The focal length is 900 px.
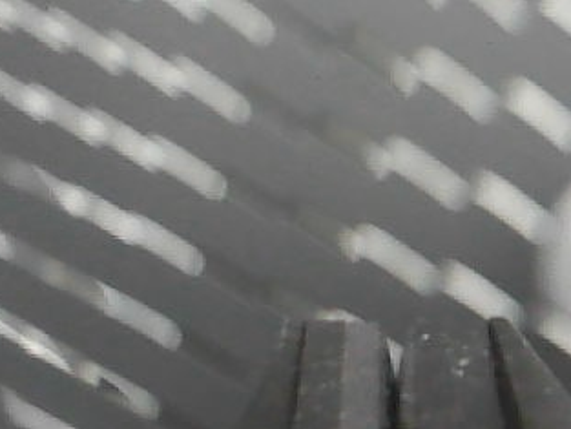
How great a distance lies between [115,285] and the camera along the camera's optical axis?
0.649 feet

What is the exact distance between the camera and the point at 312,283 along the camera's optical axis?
0.581 feet

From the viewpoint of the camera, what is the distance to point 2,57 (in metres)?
0.206

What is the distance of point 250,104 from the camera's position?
0.179 metres

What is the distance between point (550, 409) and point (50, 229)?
0.459 ft

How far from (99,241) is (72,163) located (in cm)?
1.8

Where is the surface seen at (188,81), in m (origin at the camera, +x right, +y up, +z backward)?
(-0.019, 0.027, -0.185)

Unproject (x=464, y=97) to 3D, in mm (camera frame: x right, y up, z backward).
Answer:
(32, 21, -157)

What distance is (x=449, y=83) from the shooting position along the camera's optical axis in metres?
0.158

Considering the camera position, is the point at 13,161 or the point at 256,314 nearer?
the point at 256,314

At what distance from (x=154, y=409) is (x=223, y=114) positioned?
0.206 feet

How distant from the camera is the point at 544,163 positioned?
0.152 m

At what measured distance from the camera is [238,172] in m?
0.180

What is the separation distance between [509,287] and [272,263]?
4.7cm

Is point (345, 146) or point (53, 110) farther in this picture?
point (53, 110)

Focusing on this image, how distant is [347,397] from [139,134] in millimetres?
109

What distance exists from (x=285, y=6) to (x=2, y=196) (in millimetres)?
79

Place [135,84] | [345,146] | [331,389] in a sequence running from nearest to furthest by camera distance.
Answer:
[331,389]
[345,146]
[135,84]

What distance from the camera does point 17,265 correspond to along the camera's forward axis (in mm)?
209

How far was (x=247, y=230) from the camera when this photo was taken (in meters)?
0.181

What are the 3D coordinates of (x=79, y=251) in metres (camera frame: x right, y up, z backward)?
(-0.043, -0.007, -0.202)

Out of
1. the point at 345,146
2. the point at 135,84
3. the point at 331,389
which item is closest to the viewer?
the point at 331,389
